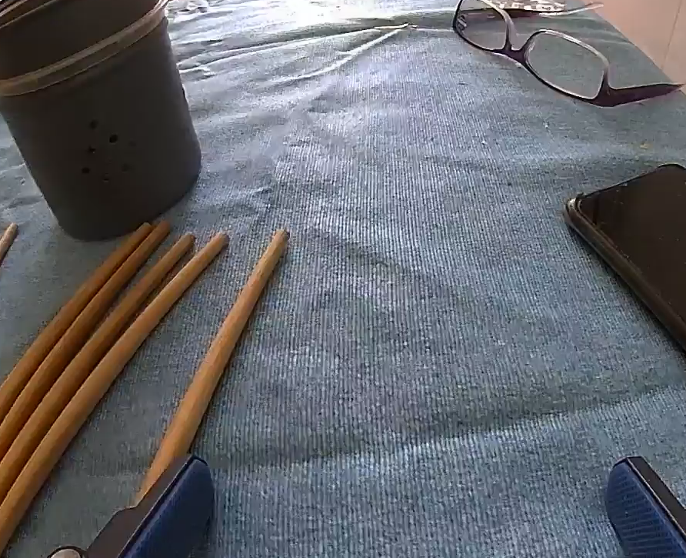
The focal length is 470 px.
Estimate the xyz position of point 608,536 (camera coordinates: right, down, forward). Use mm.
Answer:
(63, 62, 89)

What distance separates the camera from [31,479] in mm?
109

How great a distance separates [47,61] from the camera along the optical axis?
12.1 centimetres

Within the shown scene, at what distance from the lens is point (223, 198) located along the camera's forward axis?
0.189 m

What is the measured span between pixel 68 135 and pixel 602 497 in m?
0.201

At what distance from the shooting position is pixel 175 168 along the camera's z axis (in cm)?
18.4

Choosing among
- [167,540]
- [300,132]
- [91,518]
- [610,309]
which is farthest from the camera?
[300,132]

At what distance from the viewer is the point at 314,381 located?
129 millimetres

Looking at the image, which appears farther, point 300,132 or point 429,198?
point 300,132

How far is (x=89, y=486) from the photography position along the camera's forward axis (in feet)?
0.371

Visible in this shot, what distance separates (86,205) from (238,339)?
9.0cm

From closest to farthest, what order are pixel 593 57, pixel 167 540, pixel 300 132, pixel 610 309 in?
pixel 167 540 < pixel 610 309 < pixel 300 132 < pixel 593 57

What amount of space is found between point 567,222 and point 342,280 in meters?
0.085

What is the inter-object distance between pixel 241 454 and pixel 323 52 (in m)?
0.250

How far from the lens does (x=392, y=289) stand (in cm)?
14.9

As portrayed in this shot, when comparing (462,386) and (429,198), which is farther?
(429,198)

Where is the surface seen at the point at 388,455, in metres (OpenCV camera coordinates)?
(0.011, 0.044, 0.113)

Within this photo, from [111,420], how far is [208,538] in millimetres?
49

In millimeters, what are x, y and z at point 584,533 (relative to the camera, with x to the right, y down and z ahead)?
(57, 61, 91)

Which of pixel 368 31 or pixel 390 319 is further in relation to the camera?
pixel 368 31

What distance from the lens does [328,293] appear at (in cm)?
15.0

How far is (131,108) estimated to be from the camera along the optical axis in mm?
152

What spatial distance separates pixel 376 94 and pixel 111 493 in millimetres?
215
